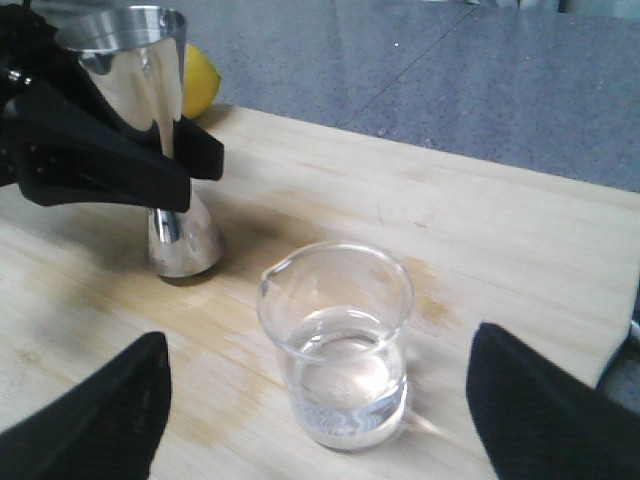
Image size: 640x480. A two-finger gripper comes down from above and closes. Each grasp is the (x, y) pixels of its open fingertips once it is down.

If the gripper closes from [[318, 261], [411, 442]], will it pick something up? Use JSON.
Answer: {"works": true}

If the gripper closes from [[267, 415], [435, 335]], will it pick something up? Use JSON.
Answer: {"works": true}

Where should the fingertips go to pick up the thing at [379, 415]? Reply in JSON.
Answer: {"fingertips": [[240, 355], [440, 328]]}

